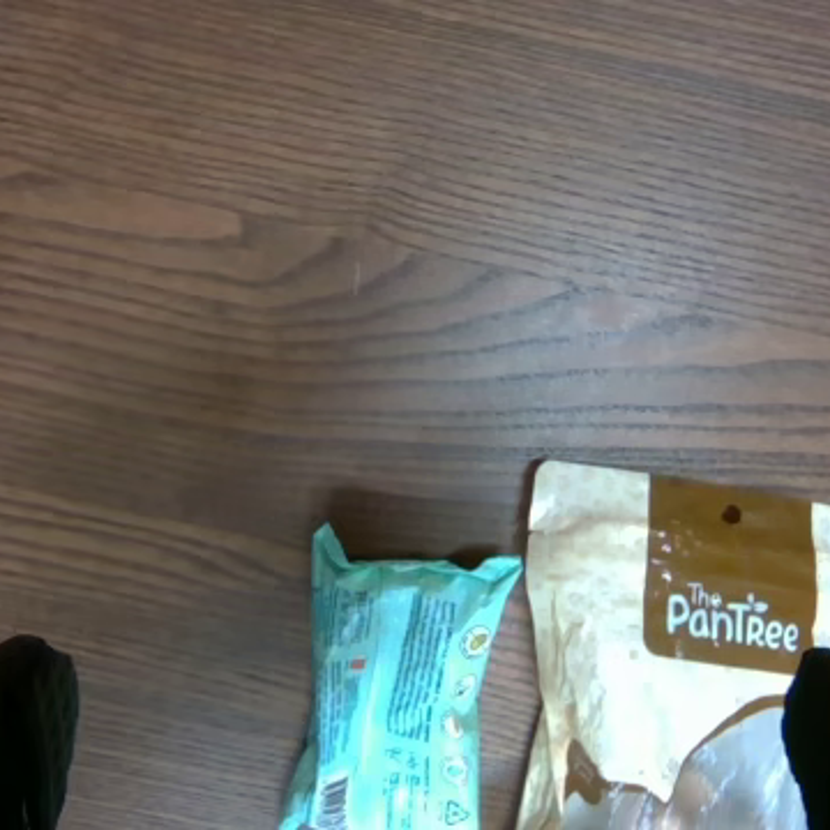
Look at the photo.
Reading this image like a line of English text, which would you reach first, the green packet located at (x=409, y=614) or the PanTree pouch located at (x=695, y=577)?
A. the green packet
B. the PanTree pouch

A

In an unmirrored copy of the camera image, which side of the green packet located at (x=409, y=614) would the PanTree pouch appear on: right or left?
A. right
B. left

A

